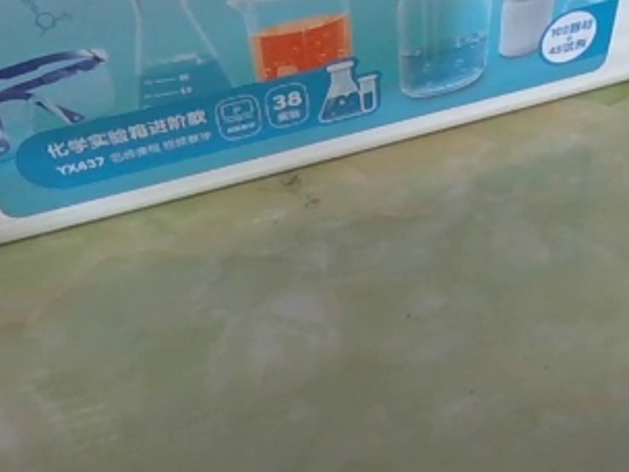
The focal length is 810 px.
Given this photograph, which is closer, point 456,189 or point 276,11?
point 276,11

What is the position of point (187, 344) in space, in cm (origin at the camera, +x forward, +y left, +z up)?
(21.3, 3.2, -2.8)

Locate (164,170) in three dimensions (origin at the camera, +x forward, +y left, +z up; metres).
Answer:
(0.233, 0.041, 0.018)

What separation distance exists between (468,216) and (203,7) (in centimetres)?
9.2

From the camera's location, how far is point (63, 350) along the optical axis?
0.217 m

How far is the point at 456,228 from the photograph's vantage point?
0.229 metres

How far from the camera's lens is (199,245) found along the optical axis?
23.7 centimetres

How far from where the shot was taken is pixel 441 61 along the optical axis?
8.99 inches

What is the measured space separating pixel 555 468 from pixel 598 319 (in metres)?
0.045

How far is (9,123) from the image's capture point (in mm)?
208

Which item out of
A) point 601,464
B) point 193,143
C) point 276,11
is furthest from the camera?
point 193,143

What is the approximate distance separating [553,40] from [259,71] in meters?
0.089

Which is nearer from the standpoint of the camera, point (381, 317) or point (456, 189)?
point (381, 317)

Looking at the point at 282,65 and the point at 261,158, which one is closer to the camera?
the point at 282,65

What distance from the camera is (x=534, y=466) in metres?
0.176

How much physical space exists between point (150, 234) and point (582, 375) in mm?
129

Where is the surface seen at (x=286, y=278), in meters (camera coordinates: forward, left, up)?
(0.224, 0.007, -0.012)

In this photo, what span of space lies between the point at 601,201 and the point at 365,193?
0.070 metres

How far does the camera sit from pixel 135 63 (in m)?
0.204

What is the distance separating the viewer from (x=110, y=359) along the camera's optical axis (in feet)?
0.699

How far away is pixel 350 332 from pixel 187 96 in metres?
0.074

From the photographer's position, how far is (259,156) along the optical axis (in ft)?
0.782

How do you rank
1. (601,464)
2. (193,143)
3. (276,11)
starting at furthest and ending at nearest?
(193,143)
(276,11)
(601,464)
